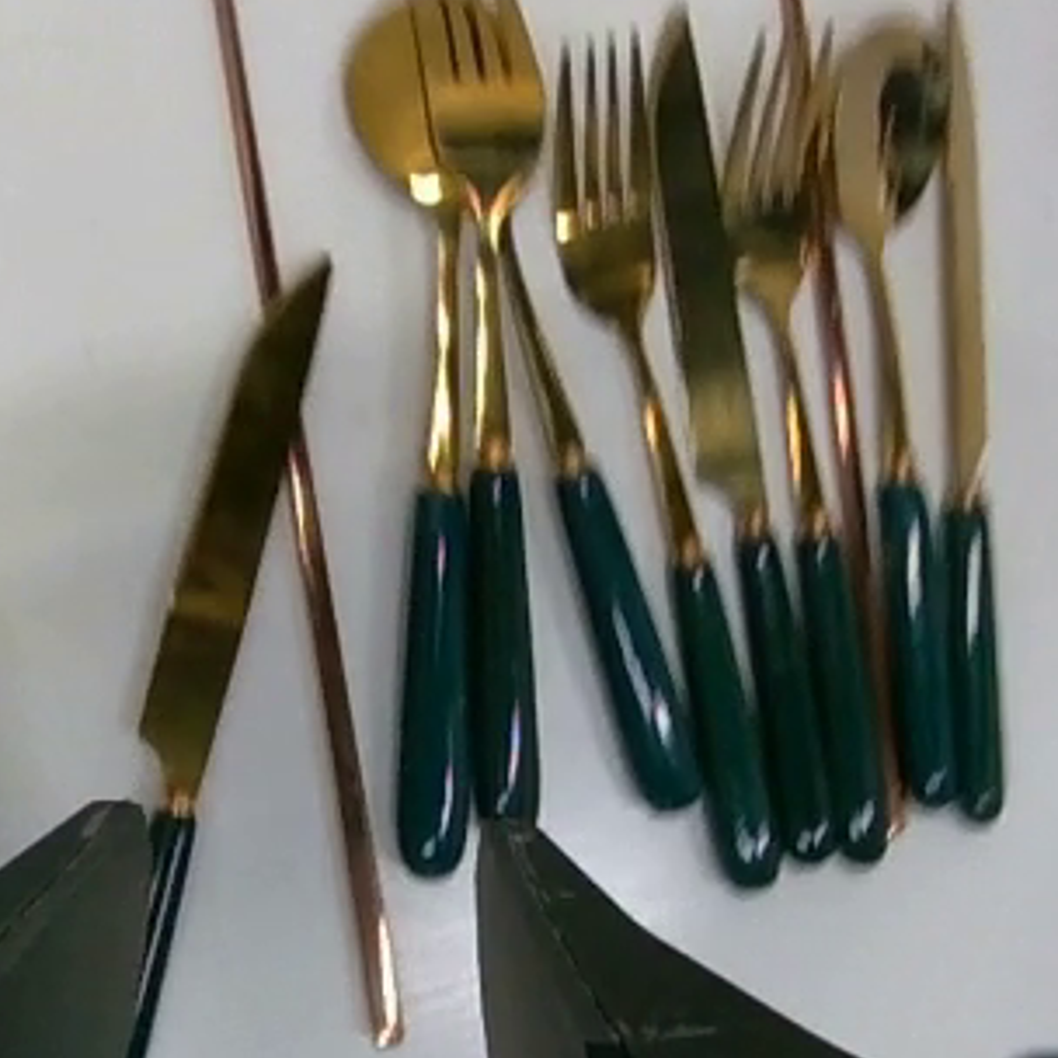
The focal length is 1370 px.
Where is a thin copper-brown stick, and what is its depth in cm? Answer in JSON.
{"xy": [367, 892], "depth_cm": 29.8}
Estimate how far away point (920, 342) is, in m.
0.329
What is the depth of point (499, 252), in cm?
29.0
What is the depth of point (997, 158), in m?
0.331
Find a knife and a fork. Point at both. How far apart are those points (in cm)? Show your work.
Knife: at (976, 701), depth ≈ 33.5 cm
Fork: at (607, 186), depth ≈ 29.8 cm
Offset across the image ≈ 14.9 cm
Depth offset = 33.5 - 29.8 = 3.7 cm
Distance = √(offset across the image² + depth offset²) = √(14.9² + 3.7²) = 15.4 cm
